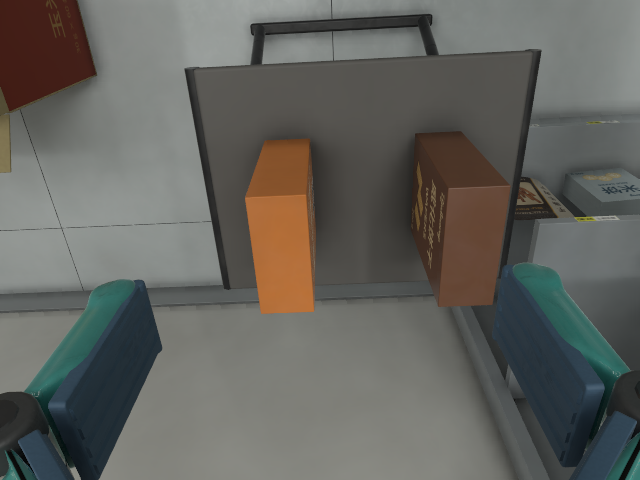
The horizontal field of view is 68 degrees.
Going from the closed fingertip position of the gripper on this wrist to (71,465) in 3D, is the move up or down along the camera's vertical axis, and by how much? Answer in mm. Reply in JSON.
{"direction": "down", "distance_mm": 31}

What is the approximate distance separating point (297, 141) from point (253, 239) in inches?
6.65

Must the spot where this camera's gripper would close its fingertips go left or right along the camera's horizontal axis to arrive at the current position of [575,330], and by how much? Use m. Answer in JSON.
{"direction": "right", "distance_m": 0.053}

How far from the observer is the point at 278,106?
55.3cm

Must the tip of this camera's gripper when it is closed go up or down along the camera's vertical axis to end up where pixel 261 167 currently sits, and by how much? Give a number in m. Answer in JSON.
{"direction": "up", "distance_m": 0.093}

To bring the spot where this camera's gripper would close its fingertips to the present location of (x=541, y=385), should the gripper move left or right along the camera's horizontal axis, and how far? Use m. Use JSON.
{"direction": "right", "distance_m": 0.049}

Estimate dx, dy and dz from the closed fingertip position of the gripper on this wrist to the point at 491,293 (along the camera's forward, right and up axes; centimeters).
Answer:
(33.8, 16.9, -3.4)

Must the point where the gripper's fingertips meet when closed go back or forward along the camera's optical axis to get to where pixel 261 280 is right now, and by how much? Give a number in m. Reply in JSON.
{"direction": "forward", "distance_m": 0.331}

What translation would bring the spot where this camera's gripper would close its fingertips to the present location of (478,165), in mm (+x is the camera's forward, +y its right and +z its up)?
(329, 153, 91)

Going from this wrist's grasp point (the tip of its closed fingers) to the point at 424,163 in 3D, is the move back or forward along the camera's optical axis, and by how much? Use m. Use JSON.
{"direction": "forward", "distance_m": 0.383}

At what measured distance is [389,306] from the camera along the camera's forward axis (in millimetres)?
1346

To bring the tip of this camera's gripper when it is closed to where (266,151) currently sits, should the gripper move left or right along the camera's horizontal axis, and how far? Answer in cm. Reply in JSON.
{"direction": "left", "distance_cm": 6.1}

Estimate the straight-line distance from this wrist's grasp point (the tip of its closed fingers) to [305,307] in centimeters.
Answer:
35.1

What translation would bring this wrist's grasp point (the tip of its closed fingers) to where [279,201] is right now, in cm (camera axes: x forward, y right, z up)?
(29.0, -3.7, 5.3)

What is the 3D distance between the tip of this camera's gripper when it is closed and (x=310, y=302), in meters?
0.347

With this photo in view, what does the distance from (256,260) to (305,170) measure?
0.102 m

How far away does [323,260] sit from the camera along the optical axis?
654 millimetres

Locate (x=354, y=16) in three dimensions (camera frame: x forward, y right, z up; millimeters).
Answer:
(1106, 80, 519)

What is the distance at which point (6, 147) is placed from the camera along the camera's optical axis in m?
0.842

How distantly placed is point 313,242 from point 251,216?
11.8 cm
